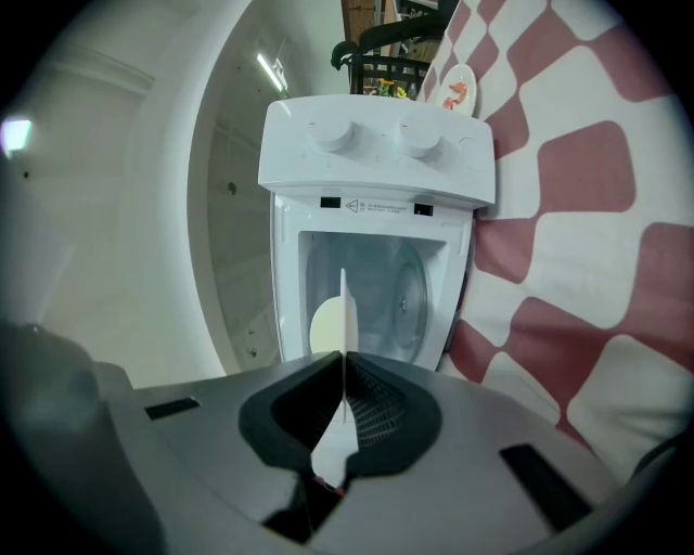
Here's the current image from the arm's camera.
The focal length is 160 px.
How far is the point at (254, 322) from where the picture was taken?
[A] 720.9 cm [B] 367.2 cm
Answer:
[B] 367.2 cm
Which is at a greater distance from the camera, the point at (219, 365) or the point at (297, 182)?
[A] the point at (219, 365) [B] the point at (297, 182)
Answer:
[A] the point at (219, 365)
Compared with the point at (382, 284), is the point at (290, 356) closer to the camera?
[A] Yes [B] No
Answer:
[A] Yes
